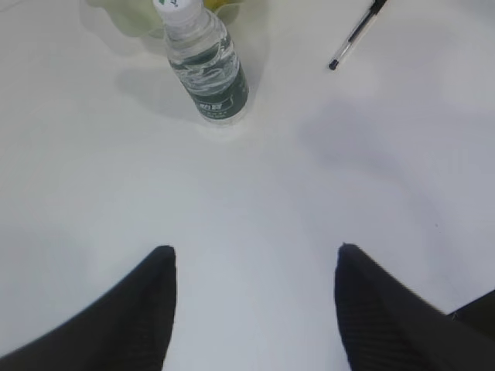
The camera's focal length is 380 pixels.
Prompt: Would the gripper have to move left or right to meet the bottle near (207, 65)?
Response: Left.

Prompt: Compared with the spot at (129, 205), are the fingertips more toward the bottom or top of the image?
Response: Bottom.

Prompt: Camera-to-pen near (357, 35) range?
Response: Approximately 43.3cm.

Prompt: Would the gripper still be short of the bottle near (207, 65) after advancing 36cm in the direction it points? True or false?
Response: False.

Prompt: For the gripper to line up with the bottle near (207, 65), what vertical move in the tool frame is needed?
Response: Up 4.3cm.

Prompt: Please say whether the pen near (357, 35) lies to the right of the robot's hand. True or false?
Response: True.

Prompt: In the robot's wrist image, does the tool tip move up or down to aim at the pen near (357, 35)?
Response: Up.

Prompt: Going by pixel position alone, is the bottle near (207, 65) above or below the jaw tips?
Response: Above.

